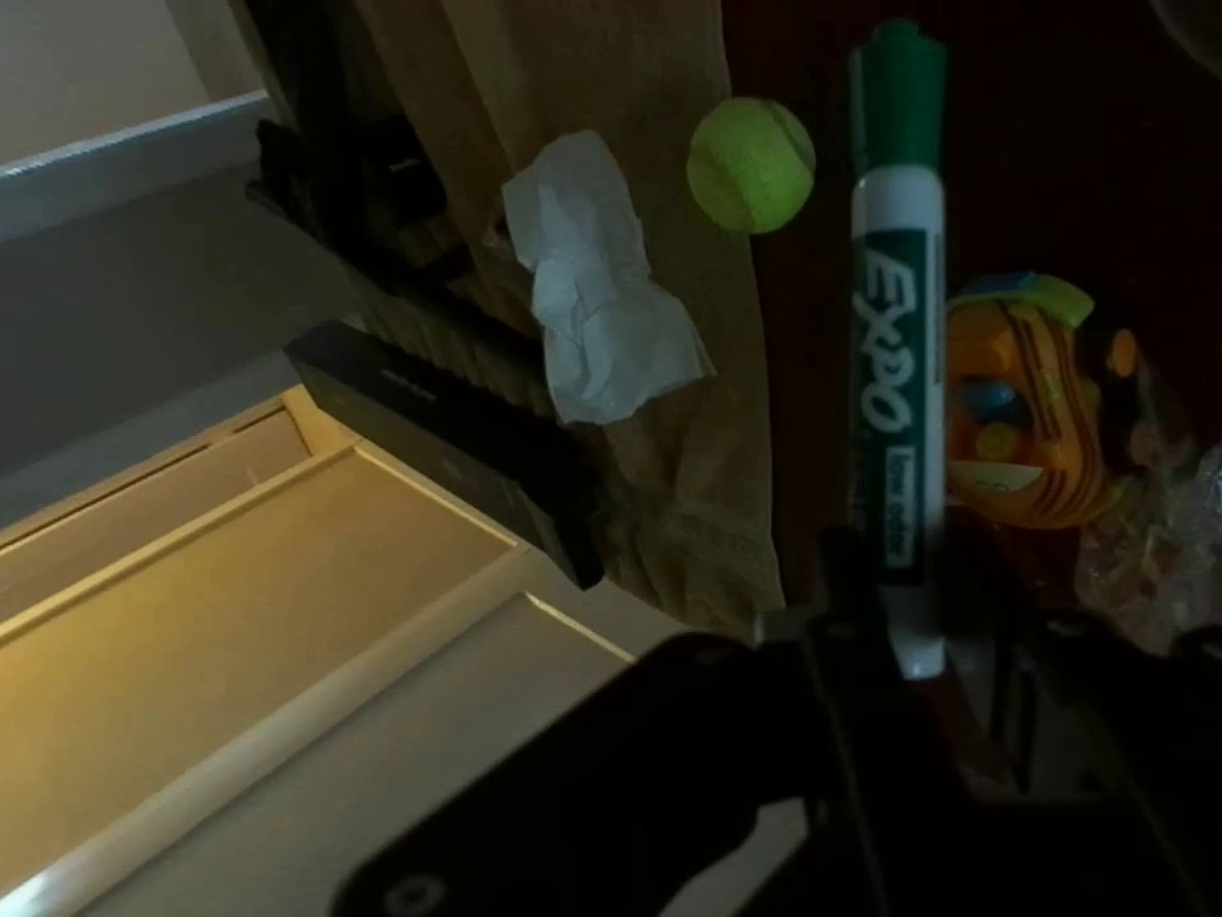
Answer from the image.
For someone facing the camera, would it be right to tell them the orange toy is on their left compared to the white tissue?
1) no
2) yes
2)
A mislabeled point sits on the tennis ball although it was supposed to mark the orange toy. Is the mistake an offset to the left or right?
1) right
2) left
2)
